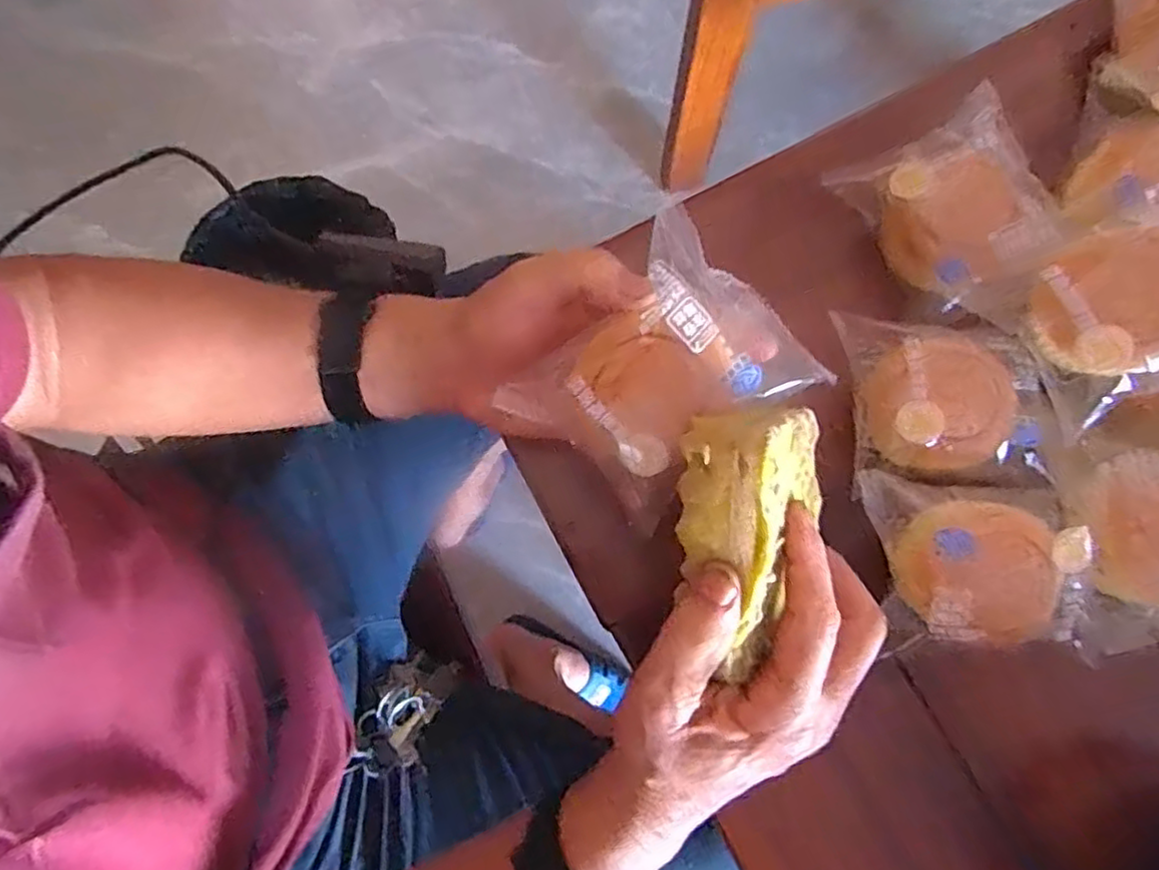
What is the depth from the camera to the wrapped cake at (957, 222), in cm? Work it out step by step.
Edges: (902, 146), (1015, 333)
Physical size across the line of sight ~ 11.7 cm
Size in the image = sqrt((1015 - 902)**2 + (333 - 146)**2) = 218 px
Focal length ~ 670 px
Depth = focal length * physical size / size in the image = 670 * 11.7 / 218 = 36.0 cm
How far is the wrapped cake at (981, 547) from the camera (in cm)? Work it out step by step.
Edges: (857, 474), (1070, 637)
Physical size across the line of sight ~ 13.1 cm
Size in the image = sqrt((1070 - 857)**2 + (637 - 474)**2) = 268 px
Depth = focal length * physical size / size in the image = 670 * 13.1 / 268 = 32.8 cm
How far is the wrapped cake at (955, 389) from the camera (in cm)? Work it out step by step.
Edges: (853, 403), (1049, 403)
Physical size across the line of sight ~ 10.0 cm
Size in the image = 1049 - 853 = 196 px
Depth = focal length * physical size / size in the image = 670 * 10.0 / 196 = 34.2 cm
